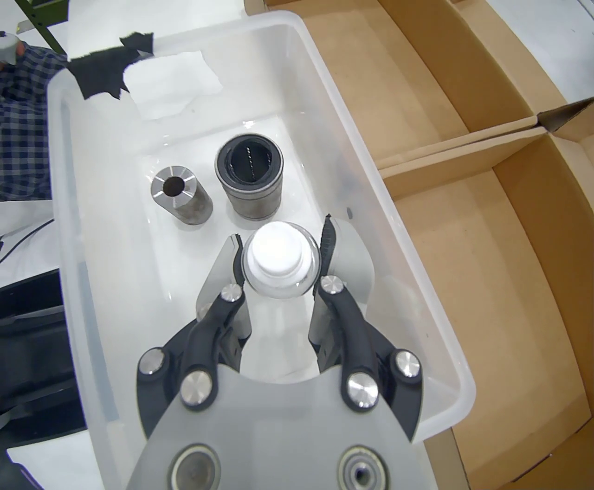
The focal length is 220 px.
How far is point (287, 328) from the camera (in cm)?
20.9
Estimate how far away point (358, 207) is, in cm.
16.3
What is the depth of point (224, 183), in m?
0.16
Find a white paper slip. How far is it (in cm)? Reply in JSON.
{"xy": [174, 86], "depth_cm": 18.8}
